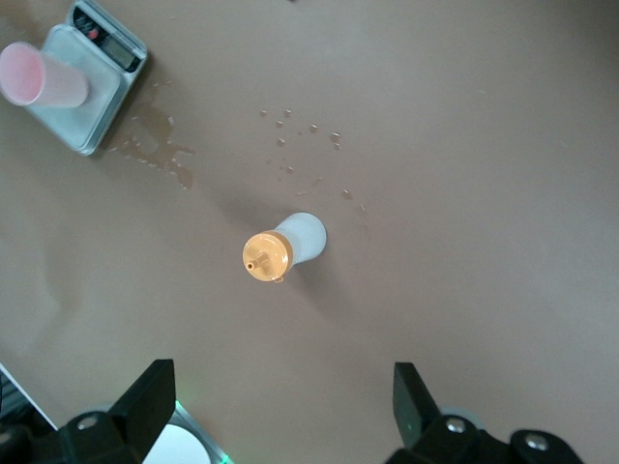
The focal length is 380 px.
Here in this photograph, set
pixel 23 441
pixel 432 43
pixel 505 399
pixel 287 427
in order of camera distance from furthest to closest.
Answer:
pixel 287 427 → pixel 505 399 → pixel 432 43 → pixel 23 441

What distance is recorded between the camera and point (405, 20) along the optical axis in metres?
0.481

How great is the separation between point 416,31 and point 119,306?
2.113ft

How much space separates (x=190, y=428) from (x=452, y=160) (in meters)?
0.627

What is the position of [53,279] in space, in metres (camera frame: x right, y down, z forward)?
(-0.479, 0.086, 0.688)

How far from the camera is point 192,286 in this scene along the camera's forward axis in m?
0.619

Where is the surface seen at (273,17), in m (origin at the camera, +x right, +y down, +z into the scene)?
(-0.054, -0.303, 0.521)

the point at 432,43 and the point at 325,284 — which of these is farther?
the point at 325,284

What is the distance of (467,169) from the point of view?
1.610 ft

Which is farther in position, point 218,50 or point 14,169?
point 14,169

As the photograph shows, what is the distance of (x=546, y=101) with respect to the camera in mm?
457

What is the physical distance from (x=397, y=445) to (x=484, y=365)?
185 millimetres

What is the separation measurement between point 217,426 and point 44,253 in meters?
0.445

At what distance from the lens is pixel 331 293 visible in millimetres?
562

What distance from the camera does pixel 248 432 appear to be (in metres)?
0.638

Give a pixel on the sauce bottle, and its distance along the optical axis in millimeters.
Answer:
(287, 246), 406 millimeters

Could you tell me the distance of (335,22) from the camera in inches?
19.78

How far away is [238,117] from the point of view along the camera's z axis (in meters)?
0.555
